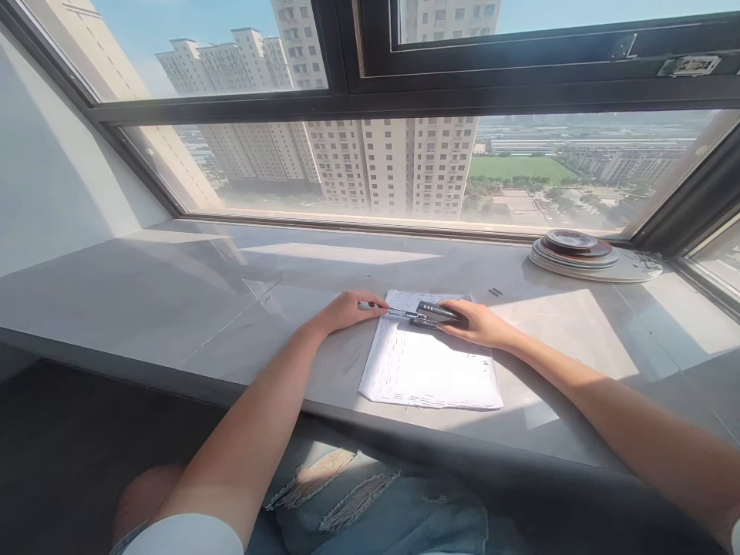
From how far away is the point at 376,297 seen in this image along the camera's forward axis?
470mm

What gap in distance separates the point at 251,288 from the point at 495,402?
1.953 feet

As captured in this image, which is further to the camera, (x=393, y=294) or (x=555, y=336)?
(x=393, y=294)

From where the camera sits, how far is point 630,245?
0.626 meters

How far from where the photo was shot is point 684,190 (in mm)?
504

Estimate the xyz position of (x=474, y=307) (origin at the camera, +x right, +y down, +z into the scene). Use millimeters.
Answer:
(179, 67, 390)

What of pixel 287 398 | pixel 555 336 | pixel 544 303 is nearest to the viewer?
pixel 287 398

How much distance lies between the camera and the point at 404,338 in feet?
1.443

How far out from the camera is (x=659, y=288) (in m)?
0.490

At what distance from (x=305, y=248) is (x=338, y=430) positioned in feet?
2.138

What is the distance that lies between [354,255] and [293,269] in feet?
0.584

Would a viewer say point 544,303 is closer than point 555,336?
No

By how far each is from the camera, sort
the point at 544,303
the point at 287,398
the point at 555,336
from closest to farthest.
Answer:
the point at 287,398 → the point at 555,336 → the point at 544,303

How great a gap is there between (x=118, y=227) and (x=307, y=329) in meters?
1.140

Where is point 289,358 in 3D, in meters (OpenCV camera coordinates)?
(-0.120, 0.164, 0.379)

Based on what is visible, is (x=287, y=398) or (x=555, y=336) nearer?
(x=287, y=398)

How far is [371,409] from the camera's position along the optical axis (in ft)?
1.127

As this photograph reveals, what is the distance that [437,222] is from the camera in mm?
927

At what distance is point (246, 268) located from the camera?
0.721m

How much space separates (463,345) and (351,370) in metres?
0.202

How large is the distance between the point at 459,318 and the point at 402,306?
138 millimetres

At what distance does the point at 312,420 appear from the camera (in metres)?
0.522

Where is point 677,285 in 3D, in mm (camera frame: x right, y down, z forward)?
(735, 26, 492)
